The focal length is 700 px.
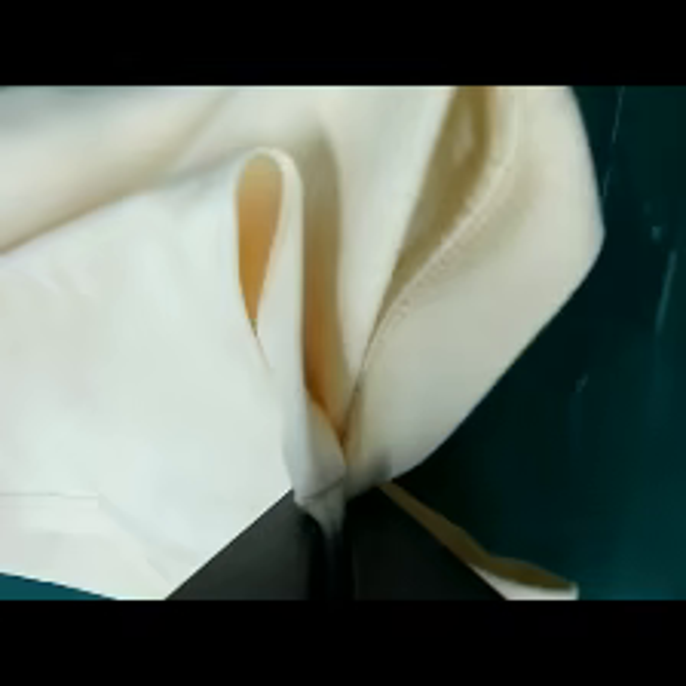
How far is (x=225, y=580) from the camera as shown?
0.11 meters

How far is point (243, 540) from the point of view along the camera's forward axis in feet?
0.41

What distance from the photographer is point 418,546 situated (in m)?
0.12

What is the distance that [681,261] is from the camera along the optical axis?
0.558 feet

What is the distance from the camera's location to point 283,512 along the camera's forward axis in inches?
5.43

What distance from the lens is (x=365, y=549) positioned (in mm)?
122

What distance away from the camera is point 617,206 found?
0.551ft
